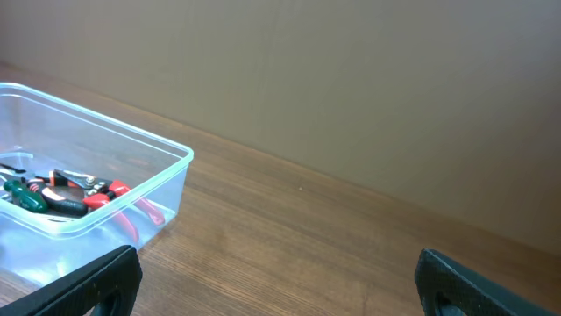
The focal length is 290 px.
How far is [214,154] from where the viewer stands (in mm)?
587

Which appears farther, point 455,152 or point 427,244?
point 455,152

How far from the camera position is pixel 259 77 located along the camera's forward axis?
60.4 cm

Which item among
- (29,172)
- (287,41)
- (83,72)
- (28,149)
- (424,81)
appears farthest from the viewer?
(83,72)

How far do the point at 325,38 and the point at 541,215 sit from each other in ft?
1.747

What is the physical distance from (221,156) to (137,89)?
31.1cm

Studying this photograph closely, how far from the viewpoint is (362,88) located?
0.552 meters

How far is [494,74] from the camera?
48.3cm

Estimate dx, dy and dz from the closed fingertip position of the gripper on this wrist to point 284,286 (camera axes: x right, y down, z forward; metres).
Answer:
(0.008, 0.115, 0.233)

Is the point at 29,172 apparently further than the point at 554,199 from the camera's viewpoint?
No

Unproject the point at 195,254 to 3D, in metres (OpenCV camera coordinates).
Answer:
(-0.098, 0.117, 0.337)

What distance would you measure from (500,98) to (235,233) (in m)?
0.504

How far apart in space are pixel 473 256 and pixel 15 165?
28.72 inches

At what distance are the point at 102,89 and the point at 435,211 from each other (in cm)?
84.8

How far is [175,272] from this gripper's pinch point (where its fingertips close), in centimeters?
25.7

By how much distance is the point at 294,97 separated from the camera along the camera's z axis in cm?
59.8

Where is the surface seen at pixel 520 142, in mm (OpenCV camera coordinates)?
(437, -26, 507)

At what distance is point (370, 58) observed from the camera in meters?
0.529

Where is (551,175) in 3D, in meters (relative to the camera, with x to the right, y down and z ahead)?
(0.496, 0.033, 0.511)

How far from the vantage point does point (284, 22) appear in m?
0.551

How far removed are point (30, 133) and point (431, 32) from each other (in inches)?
26.38

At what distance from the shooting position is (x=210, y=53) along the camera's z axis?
61.7 centimetres

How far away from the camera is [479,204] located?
0.563 metres

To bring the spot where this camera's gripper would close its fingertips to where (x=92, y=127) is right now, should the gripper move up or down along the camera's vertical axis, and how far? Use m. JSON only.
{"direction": "up", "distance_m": 0.075}

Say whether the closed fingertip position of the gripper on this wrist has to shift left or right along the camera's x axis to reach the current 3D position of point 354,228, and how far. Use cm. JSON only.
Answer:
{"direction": "right", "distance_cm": 12.7}

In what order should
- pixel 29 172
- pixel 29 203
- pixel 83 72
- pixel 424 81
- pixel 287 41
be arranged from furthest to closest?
1. pixel 83 72
2. pixel 287 41
3. pixel 424 81
4. pixel 29 172
5. pixel 29 203

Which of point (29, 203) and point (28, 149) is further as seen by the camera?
point (28, 149)
